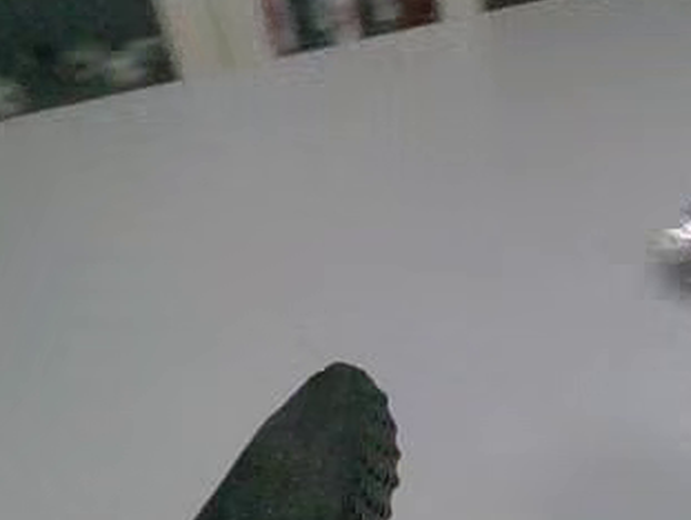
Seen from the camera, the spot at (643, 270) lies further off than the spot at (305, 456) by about 28.5 cm.
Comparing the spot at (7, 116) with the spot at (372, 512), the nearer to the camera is the spot at (372, 512).
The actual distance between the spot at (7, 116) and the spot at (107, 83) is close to 12.0 cm.
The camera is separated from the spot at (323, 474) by 7.7 cm.
